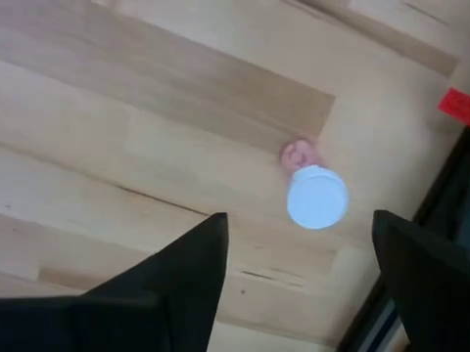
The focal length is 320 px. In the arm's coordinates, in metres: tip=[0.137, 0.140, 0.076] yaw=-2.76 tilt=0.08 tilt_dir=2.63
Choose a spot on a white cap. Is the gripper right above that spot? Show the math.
White cap: at (316, 192)
Where the gripper would land: (298, 190)
Gap right in the picture ≈ 0.008 m
Gap up in the picture ≈ -0.001 m
Picture right, in the arm's axes = (cos(yaw), sin(yaw)) = (cos(-2.76), sin(-2.76)) = (-0.928, -0.372)
Picture up, in the arm's axes = (-sin(yaw), cos(yaw)) = (0.372, -0.928)
Move = gap right * picture right + gap up * picture up = 0.008 * (-0.928, -0.372) + (-0.001) * (0.372, -0.928) = (-0.008, -0.002) m
New position = tip + move = (0.137, 0.140) + (-0.008, -0.002) = (0.129, 0.138) m
Distance to move = sqrt((-0.008)^2 + (-0.002)^2) = 0.008 m
Lined up (within 0.02 m)? 0.008 < 0.02, so yes
